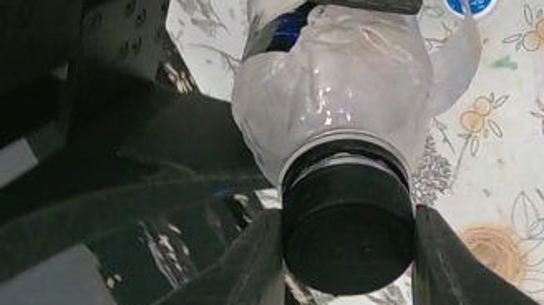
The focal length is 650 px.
Edge to edge, how wide is the black cap in centimetres?
about 2.8 cm

Which is closer: the black cap, the bottle seen at (x=342, y=88)?
the black cap

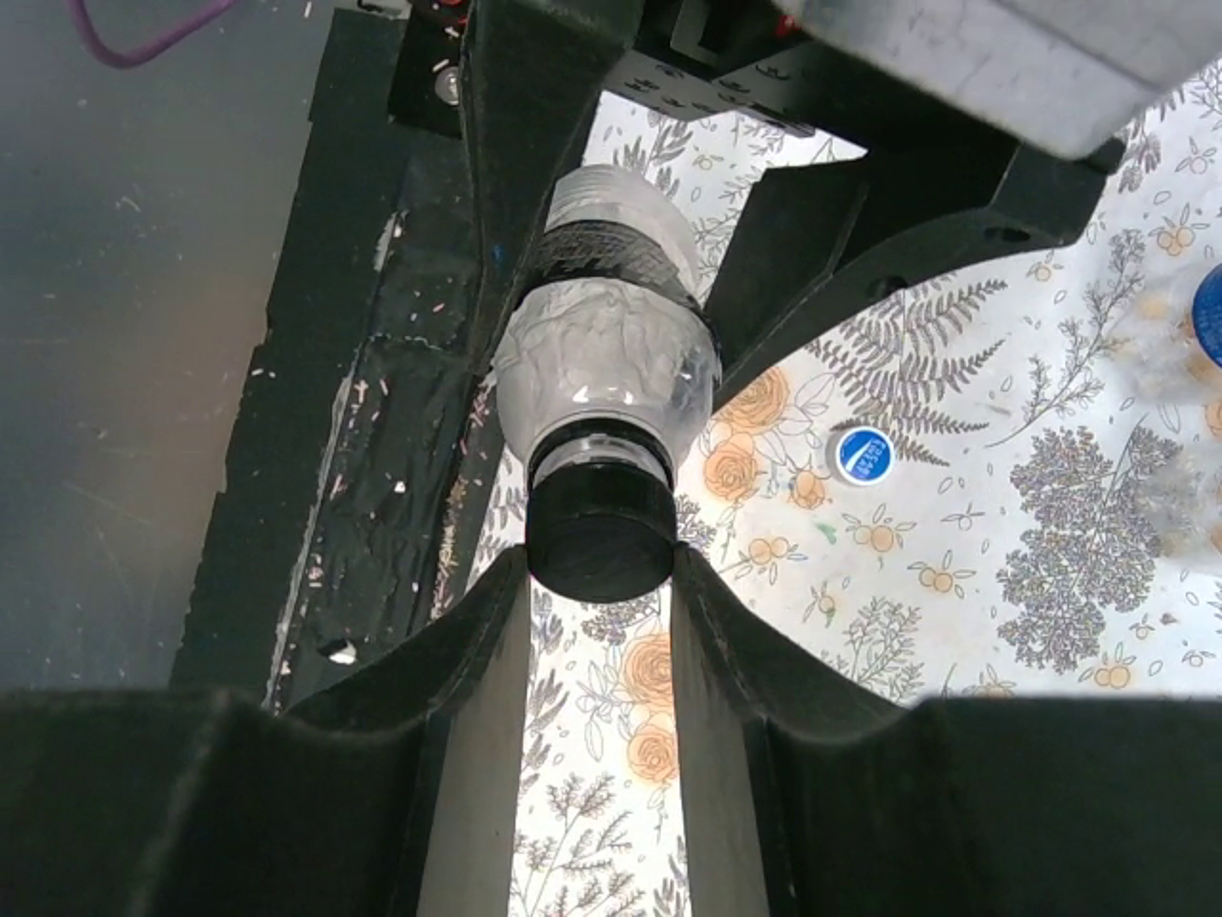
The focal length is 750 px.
Edge to edge, how wide is the blue bottle cap seen at (x=863, y=453) in centimetres?
about 2.8 cm

Which is closer: the blue bottle cap seen at (x=863, y=453), the black cap seen at (x=600, y=516)?
the black cap

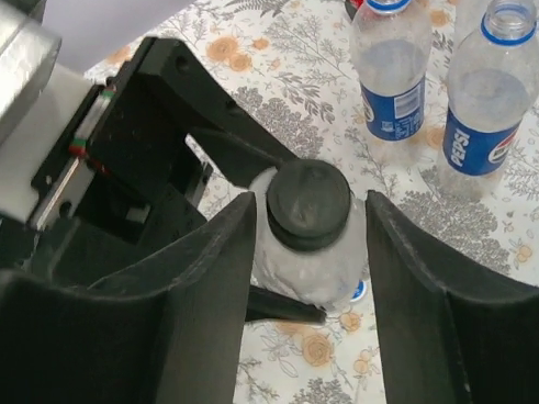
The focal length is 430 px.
Edge to edge, how wide is the black bottle cap in centimetres?
about 2.8 cm

